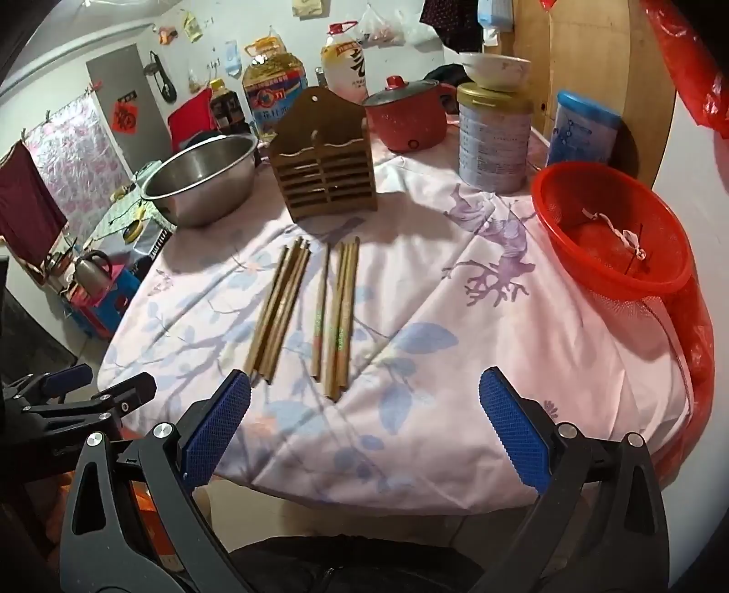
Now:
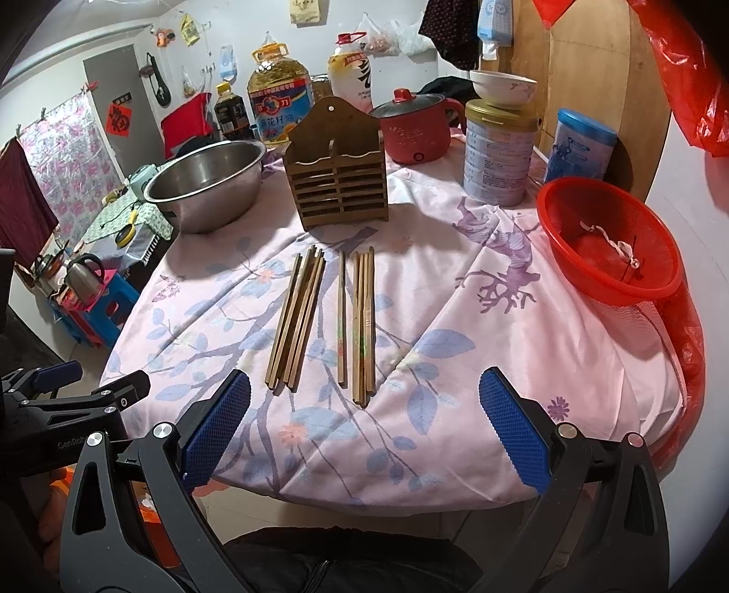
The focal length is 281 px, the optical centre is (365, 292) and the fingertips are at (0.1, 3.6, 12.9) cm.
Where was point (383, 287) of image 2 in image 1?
[366, 278]
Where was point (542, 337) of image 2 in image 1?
[534, 334]
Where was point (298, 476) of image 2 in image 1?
[268, 468]
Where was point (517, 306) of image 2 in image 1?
[508, 299]
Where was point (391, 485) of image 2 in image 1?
[359, 485]
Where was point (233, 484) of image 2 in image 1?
[215, 475]
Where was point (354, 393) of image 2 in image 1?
[326, 388]
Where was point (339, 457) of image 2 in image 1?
[306, 452]
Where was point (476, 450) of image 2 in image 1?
[450, 455]
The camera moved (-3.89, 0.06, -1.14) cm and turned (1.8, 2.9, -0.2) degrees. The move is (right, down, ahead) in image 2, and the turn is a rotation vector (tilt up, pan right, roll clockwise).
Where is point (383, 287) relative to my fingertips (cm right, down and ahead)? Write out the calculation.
In image 1: (366, 278)
Lens distortion: small
With the camera's turn undone = (366, 278) rotated by (-1.8, -2.9, 0.2) degrees = (352, 287)
Parallax in x = 352 − 383 = -31 px
Pixels from centre = 352 − 365 = -13 px
Depth = (focal length × move right − pixels from centre × move ahead) ÷ parallax = (281 × (-3.89) − (-13) × (-1.14)) ÷ (-31) = (-1093.09 − 14.82) ÷ (-31) = -1107.91 ÷ (-31) = 35.7 cm
Right of the camera = (x − centre x) × depth ÷ focal length = (383 − 365) × 35.7 ÷ 281 = 2.3 cm
Down from the camera = (y − centre y) × depth ÷ focal length = (287 − 292) × 35.7 ÷ 281 = -0.6 cm
From the fingertips = (right, down, depth) − fingertips = (2.3, -0.6, 35.7) − (0.1, 3.6, 12.9) = (2.2, -4.2, 22.8) cm
Between the fingers? no
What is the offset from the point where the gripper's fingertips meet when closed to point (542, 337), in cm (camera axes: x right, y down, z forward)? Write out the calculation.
In image 1: (534, 334)
Lens distortion: too large to triangulate
Depth ≈ 26.8 cm
Right of the camera ≈ 20.0 cm
Down from the camera ≈ 5.1 cm
From the fingertips = (right, down, depth) − fingertips = (20.0, 5.1, 26.8) − (0.1, 3.6, 12.9) = (19.9, 1.5, 13.9) cm
Between the fingers? no
